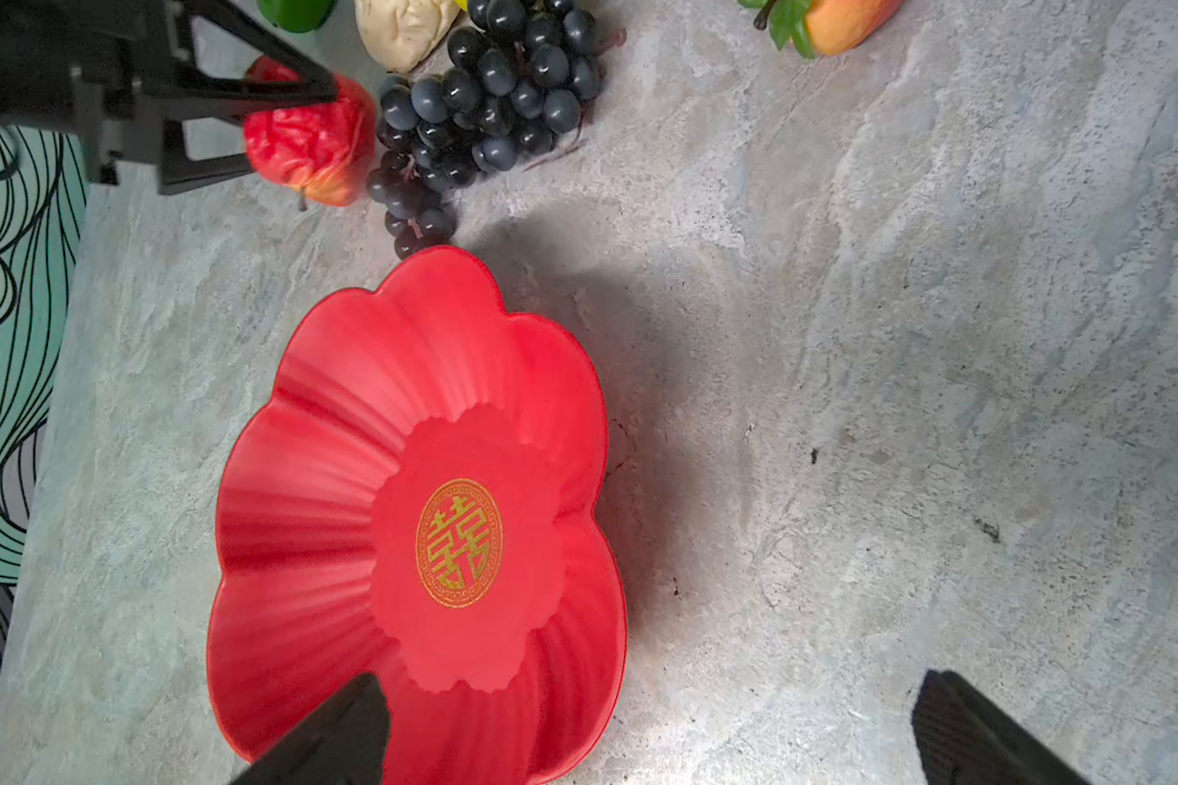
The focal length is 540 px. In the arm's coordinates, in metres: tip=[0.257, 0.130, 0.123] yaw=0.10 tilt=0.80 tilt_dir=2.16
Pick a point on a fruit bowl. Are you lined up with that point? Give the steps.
Fruit bowl: at (418, 557)
Spot straight below the gripper: (785, 613)
Gap right in the picture ≈ -0.193 m
Gap up in the picture ≈ 0.014 m
Picture right, in the arm's axes = (cos(yaw), sin(yaw)) = (cos(0.10), sin(0.10)) = (0.995, 0.100)
Picture up, in the arm's axes = (-sin(yaw), cos(yaw)) = (-0.100, 0.995)
Move = gap right × picture right + gap up × picture up = -0.193 × (0.995, 0.100) + 0.014 × (-0.100, 0.995) = (-0.193, -0.005) m
Goal = tip + move = (0.257, 0.130) + (-0.193, -0.005) = (0.064, 0.125) m
Length of the move = √((-0.193)² + (-0.005)²) = 0.193 m
Lined up (within 0.02 m)? 0.193 ≥ 0.02, so no
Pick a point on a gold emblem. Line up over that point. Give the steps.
Gold emblem: at (461, 517)
Spot straight below the gripper: (785, 613)
Gap right in the picture ≈ -0.163 m
Gap up in the picture ≈ 0.033 m
Picture right, in the arm's axes = (cos(yaw), sin(yaw)) = (cos(0.10), sin(0.10)) = (0.995, 0.100)
Picture up, in the arm's axes = (-sin(yaw), cos(yaw)) = (-0.100, 0.995)
Move = gap right × picture right + gap up × picture up = -0.163 × (0.995, 0.100) + 0.033 × (-0.100, 0.995) = (-0.165, 0.017) m
Goal = tip + move = (0.257, 0.130) + (-0.165, 0.017) = (0.092, 0.147) m
Length of the move = √((-0.165)² + 0.017²) = 0.166 m
Lined up already (within 0.02 m)? 0.166 ≥ 0.02, so no
